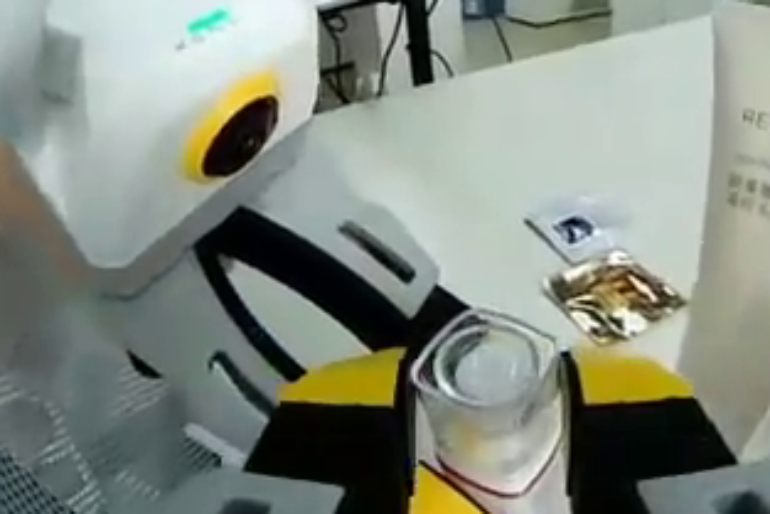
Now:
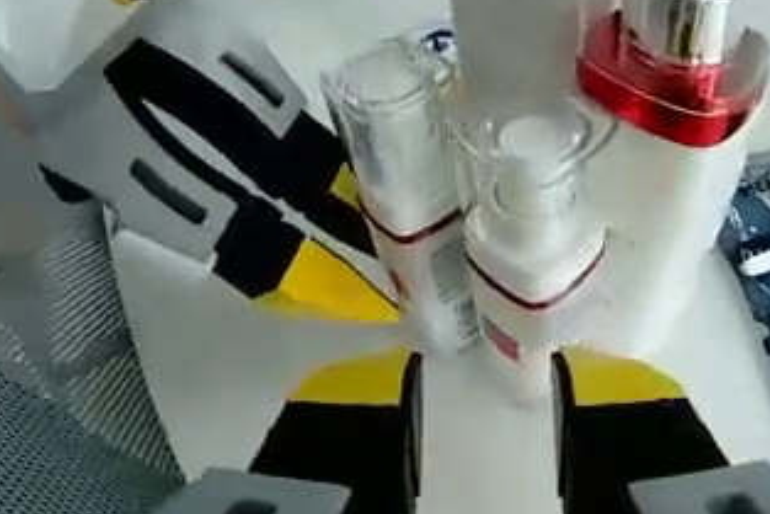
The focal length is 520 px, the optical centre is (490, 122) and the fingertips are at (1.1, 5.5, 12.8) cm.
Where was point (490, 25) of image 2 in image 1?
[760, 277]
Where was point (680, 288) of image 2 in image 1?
out of view
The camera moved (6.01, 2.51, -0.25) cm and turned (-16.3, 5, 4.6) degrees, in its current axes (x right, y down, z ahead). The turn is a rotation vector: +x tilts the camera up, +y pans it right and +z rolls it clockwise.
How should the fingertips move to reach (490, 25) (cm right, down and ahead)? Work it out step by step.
Match in image 1: (760, 277)
Lens distortion: too large to triangulate
Estimated depth ≈ 13.6 cm
Right of the camera = (x − centre x) × depth ÷ focal length = (490 − 490) × 13.6 ÷ 520 = 0.0 cm
Down from the camera = (y − centre y) × depth ÷ focal length = (25 − 122) × 13.6 ÷ 520 = -2.5 cm
From the fingertips = (right, down, depth) − fingertips = (0.0, -2.5, 13.6) − (1.1, 5.5, 12.8) = (-1.1, -8.0, 0.8) cm
If I closed now, would that point be between the fingertips? no
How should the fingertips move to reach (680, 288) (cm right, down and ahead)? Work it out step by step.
Match in image 1: out of view, so can't triangulate
Estimated depth ≈ 14.0 cm
Right of the camera ≈ 5.6 cm
Down from the camera ≈ 4.9 cm
From the fingertips = (right, down, depth) − fingertips = (5.6, 4.9, 14.0) − (1.1, 5.5, 12.8) = (4.5, -0.6, 1.2) cm
If I closed now, would that point be between the fingertips? maybe
